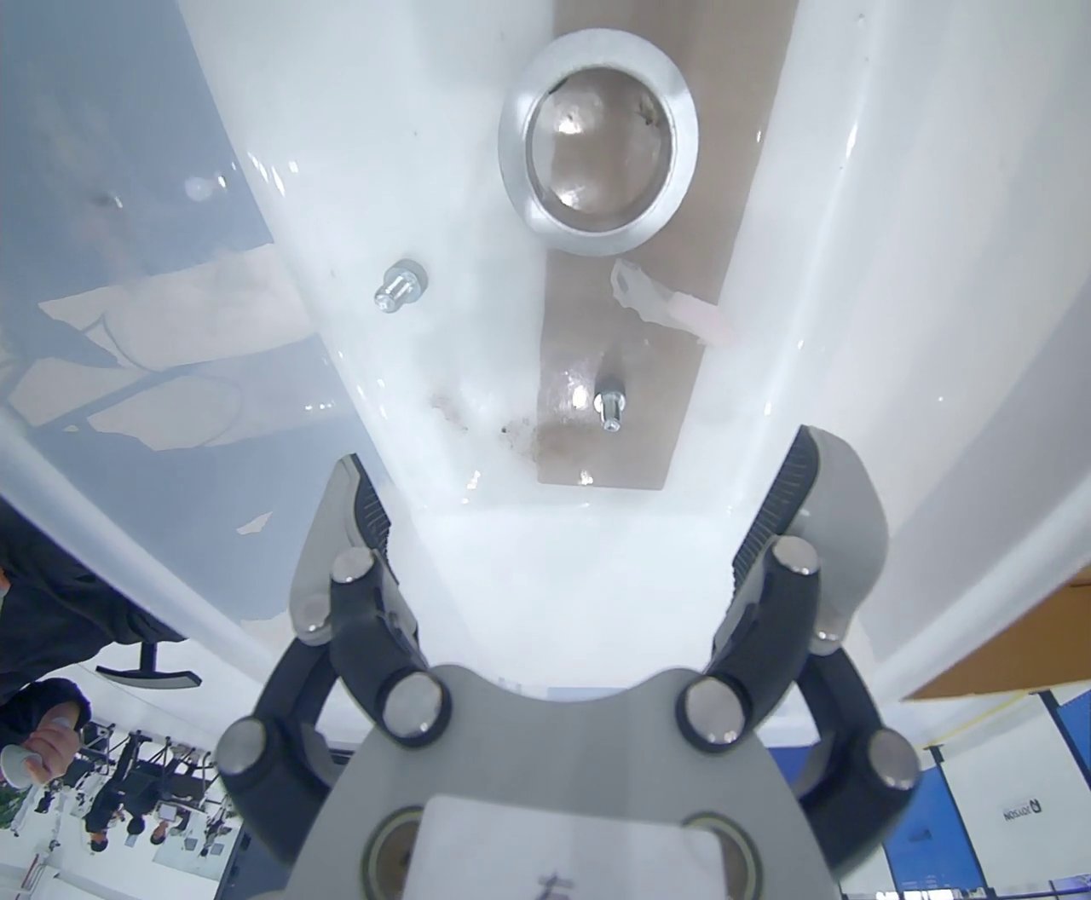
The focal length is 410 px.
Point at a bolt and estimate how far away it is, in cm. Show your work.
Pixel: (611, 401)
Edges: (609, 390), (609, 432)
Size in the image = 432 - 390 = 42 px
Real size ≈ 1.7 cm
Distance = focal length · real size / size in the image = 410 · 1.7 / 42 = 16.6 cm
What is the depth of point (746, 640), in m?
0.069
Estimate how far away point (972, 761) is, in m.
2.811
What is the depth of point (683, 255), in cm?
13.0
